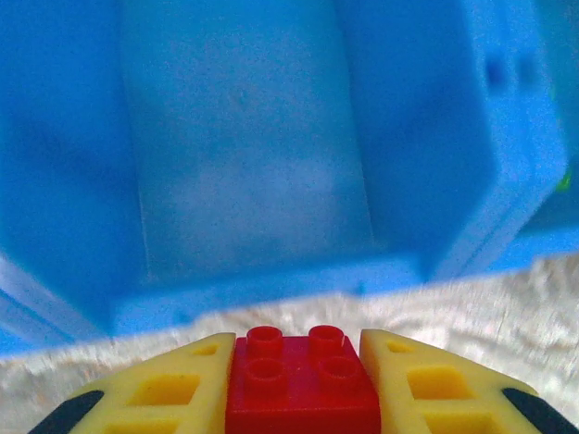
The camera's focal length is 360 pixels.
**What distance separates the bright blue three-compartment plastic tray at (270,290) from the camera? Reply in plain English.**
Seen from the camera, the bright blue three-compartment plastic tray at (270,290) lies at a depth of 0.148 m.

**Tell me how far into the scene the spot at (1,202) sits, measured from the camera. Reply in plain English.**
Relative to the camera, the spot at (1,202) sits at a depth of 0.091 m.

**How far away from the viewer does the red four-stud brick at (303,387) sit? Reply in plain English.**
The red four-stud brick at (303,387) is at a depth of 0.069 m.

